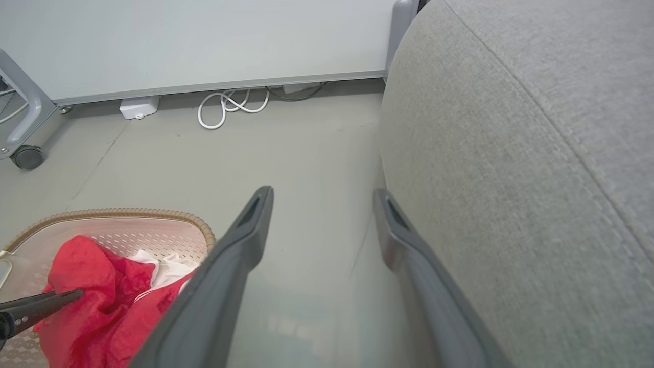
Prompt: Less than 20 centimetres from the camera: is that where the seat located at x=511, y=154 is?
Response: yes

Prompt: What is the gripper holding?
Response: Nothing

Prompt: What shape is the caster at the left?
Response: Round, like a wheel

Prompt: How far is the basket located at x=127, y=215 from where the picture was taken, in cm?
Response: 32.0 centimetres

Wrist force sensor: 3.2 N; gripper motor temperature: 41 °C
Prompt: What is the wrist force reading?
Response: The wrist force sensor reads 3.2 N.

Prompt: What is the distance between the camera and the surface at x=106, y=120, in cm?
Response: 70.4 centimetres

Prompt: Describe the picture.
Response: An open gripper reaches over a grey floor, with a basket of red and white fabric on the left, a grey upholstered piece on the right, and a white panel and cable at the back.

